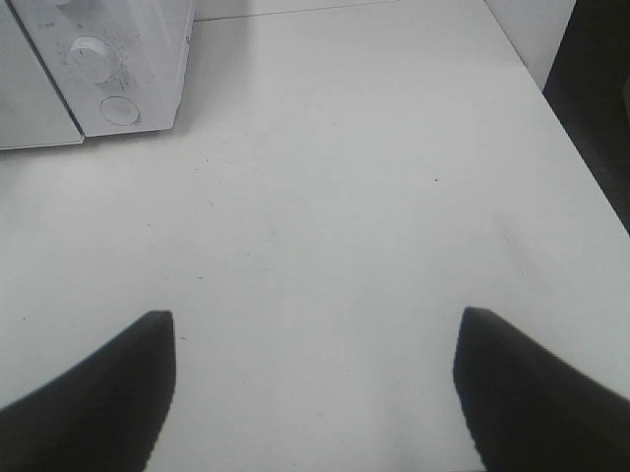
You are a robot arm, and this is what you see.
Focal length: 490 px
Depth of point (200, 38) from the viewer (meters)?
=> ~0.656 meters
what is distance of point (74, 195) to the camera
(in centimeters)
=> ~48.6 centimeters
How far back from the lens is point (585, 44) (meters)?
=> ~1.854 meters
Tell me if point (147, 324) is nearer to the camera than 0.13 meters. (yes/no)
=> yes
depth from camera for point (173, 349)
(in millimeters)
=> ~120 millimeters
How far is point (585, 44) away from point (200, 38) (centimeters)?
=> ~171.8 centimeters
